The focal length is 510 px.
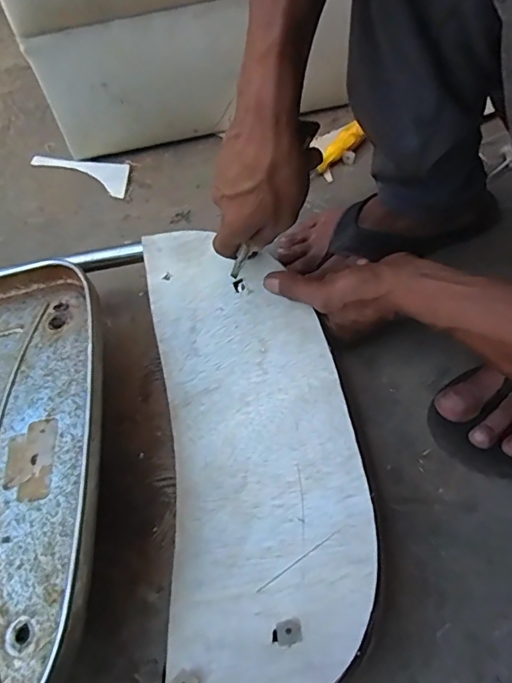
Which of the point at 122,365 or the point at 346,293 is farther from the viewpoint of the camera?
the point at 122,365

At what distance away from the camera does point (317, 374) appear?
0.445 meters

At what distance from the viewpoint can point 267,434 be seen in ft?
1.429

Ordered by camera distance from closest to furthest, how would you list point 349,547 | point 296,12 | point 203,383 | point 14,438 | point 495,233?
point 296,12 → point 349,547 → point 14,438 → point 203,383 → point 495,233

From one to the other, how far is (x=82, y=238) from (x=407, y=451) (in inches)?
18.26

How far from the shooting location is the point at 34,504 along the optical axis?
14.57 inches

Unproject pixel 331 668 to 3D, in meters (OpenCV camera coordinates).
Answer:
(0.045, 0.194, 0.299)

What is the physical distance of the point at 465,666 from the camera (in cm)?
35.7

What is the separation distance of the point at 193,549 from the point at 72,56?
22.42 inches

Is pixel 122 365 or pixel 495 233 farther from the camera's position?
pixel 495 233

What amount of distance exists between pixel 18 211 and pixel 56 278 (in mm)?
245

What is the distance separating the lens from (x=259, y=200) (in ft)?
1.229

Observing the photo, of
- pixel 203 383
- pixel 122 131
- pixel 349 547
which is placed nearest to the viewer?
pixel 349 547

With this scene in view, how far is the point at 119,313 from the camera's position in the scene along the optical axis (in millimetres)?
561

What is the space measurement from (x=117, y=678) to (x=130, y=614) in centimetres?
4.2

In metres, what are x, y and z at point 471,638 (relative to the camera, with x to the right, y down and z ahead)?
(0.154, 0.213, 0.364)

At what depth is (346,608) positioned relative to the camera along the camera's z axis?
32.6 cm

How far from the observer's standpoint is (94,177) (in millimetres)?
704

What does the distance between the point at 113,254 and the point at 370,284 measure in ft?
0.834

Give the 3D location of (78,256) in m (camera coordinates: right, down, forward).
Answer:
(-0.176, -0.084, 0.499)

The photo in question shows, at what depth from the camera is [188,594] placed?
0.366 meters

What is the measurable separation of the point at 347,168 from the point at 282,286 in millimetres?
286

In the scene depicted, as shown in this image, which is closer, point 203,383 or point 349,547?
point 349,547
